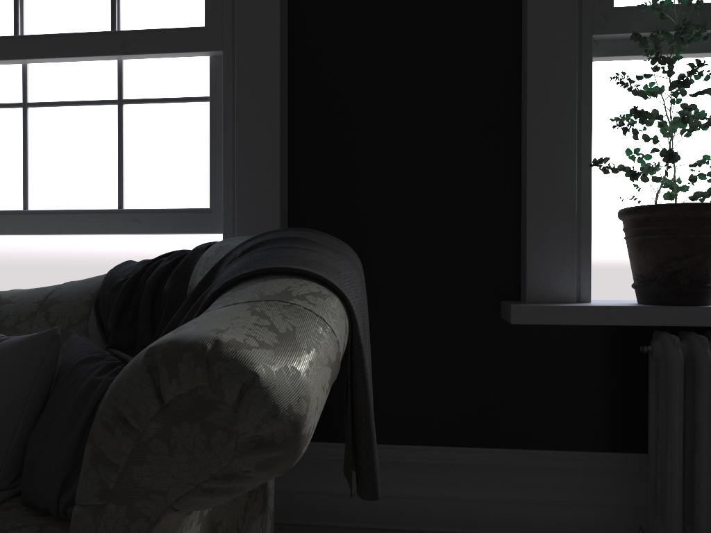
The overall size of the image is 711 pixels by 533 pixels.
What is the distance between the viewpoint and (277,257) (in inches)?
49.2

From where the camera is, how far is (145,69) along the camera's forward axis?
2.56 metres

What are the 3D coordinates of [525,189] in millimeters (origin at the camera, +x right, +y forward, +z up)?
(636, 2306, 336)

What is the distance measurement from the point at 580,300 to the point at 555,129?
64 cm

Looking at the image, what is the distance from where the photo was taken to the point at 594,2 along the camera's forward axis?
227 cm

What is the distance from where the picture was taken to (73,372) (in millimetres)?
1590

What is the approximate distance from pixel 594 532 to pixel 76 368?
1950 millimetres

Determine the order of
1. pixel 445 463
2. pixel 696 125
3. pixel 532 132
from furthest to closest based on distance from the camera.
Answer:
1. pixel 445 463
2. pixel 532 132
3. pixel 696 125

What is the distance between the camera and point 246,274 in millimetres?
1192

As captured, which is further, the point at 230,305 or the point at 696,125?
the point at 696,125

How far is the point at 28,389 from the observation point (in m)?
1.56

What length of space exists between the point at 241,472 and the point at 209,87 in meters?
2.03

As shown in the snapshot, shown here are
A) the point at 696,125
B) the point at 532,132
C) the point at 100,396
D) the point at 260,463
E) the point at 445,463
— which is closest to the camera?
the point at 260,463

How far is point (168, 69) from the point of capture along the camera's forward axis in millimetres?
2548

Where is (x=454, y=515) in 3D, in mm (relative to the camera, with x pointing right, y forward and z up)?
(388, 2417, -932)

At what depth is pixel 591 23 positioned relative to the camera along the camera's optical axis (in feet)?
7.44

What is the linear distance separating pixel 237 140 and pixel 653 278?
1.61m

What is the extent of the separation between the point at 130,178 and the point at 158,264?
2.76 feet

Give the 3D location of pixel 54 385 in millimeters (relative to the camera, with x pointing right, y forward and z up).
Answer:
(-795, 1626, -282)

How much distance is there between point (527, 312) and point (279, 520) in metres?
1.31

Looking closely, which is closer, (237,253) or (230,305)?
(230,305)

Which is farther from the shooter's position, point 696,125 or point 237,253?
point 696,125

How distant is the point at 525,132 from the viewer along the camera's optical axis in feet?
7.58
